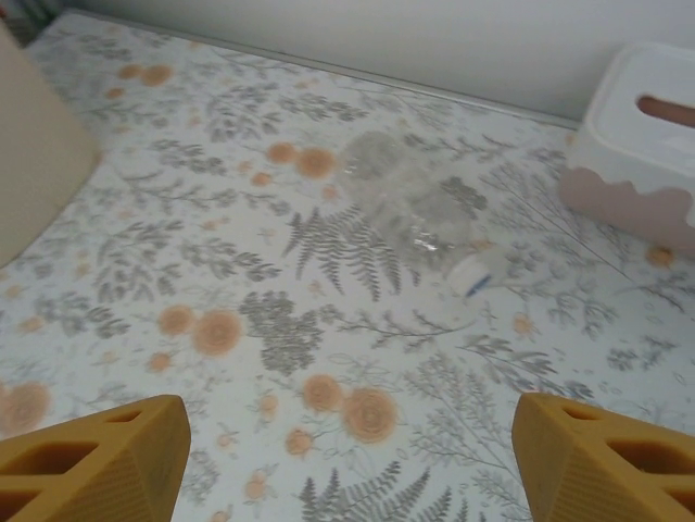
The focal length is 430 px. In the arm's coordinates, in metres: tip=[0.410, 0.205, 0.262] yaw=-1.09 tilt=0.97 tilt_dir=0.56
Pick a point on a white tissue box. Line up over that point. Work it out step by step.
White tissue box: at (641, 131)
Where the gripper would land: (390, 472)
Gap right in the picture ≈ 0.197 m
Gap up in the picture ≈ 0.218 m
Picture right, in the arm's axes = (cos(yaw), sin(yaw)) = (cos(-1.09), sin(-1.09)) = (0.462, -0.887)
Picture up, in the arm's axes = (-sin(yaw), cos(yaw)) = (0.887, 0.462)
Move = gap right × picture right + gap up × picture up = 0.197 × (0.462, -0.887) + 0.218 × (0.887, 0.462) = (0.284, -0.074) m
Goal = tip + move = (0.410, 0.205) + (0.284, -0.074) = (0.694, 0.131) m
Length of the move = √(0.284² + (-0.074)²) = 0.293 m
Already lined up (within 0.02 m)? 0.293 ≥ 0.02, so no
